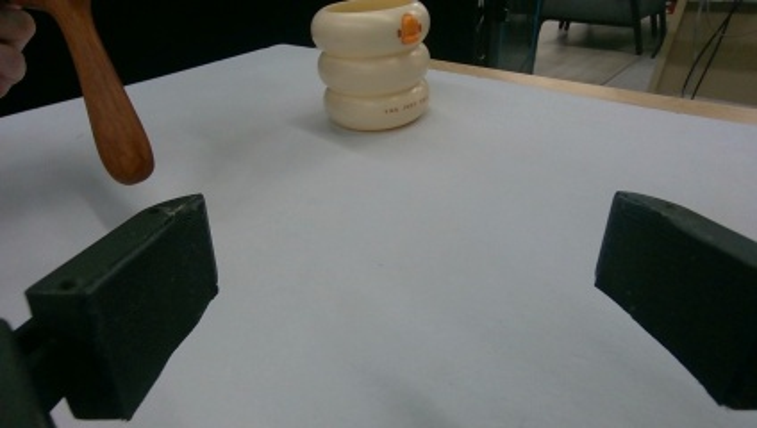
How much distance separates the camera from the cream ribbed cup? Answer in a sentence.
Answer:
The cream ribbed cup lies at roughly 32 centimeters from the camera.
